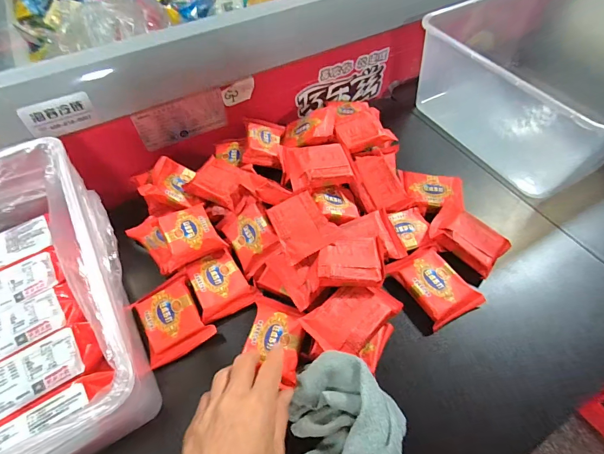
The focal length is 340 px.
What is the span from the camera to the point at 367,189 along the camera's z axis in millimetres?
450

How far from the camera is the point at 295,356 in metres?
0.348

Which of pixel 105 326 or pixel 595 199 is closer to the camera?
pixel 105 326

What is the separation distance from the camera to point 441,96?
544 millimetres

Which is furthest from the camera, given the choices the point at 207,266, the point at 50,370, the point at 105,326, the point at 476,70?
the point at 476,70

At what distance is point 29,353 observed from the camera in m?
0.306

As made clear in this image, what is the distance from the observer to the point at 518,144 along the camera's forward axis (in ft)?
1.482

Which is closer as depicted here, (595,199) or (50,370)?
(50,370)

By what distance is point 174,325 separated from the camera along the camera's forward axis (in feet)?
1.210

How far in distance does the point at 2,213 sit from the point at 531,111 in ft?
1.996

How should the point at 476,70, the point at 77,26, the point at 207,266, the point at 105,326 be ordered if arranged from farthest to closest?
the point at 77,26, the point at 476,70, the point at 207,266, the point at 105,326

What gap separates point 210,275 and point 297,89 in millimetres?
332

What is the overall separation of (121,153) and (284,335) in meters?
0.328

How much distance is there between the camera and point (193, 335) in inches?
14.45

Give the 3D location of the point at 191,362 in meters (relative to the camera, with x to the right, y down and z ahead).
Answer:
(-0.118, 0.145, 0.369)

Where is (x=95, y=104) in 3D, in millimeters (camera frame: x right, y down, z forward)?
(-244, -144, 405)

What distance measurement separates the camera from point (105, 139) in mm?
444

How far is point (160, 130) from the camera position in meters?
0.487

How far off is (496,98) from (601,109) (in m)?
0.510

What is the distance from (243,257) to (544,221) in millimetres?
394

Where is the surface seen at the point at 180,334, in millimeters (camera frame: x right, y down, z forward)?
(-129, 114, 365)

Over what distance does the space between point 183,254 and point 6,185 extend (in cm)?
18.9

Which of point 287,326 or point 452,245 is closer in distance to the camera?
point 287,326
